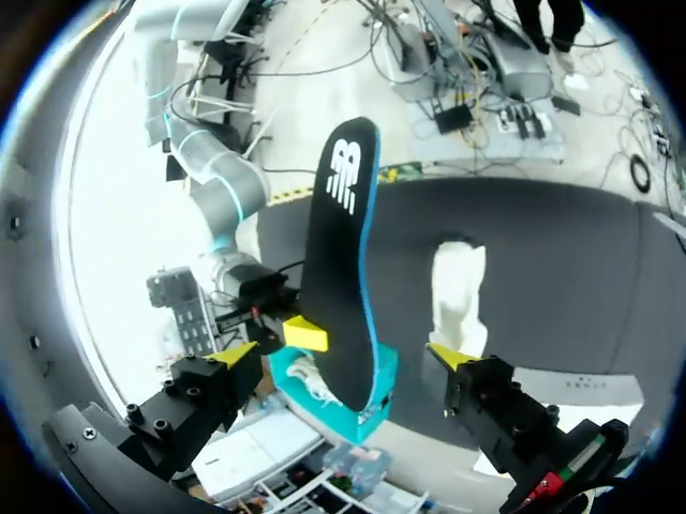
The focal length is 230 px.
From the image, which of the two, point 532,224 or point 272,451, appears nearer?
point 532,224

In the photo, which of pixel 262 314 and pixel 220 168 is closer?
pixel 262 314

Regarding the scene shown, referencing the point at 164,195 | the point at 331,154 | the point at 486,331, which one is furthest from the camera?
the point at 164,195

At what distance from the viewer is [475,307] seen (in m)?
0.330

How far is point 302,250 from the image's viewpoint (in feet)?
2.356

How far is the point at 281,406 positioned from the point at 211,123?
12.338 ft

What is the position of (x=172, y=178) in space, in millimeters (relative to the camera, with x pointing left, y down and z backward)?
(2011, -994, -1927)

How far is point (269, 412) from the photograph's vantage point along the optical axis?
9.006 feet

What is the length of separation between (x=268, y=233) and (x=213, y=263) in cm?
55.6

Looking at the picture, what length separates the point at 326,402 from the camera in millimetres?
664

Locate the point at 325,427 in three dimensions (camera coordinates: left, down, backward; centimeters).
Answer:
(25.3, 212.4, -235.6)

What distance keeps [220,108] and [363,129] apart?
3.265 metres

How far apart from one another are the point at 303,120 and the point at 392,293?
1.786 meters

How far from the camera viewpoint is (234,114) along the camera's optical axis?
247.4 cm

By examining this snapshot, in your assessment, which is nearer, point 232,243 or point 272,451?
point 232,243

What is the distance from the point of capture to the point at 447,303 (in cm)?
34.8

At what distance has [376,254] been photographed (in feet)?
1.760

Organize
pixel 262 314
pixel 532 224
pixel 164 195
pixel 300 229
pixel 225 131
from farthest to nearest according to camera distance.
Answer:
pixel 164 195 > pixel 225 131 > pixel 300 229 > pixel 532 224 > pixel 262 314

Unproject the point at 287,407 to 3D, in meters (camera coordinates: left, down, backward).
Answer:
(0.892, 2.253, -2.943)

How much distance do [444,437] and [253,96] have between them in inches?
134.49

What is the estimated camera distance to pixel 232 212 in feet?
1.059

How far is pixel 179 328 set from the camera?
6.688 ft

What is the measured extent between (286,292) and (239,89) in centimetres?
363.7
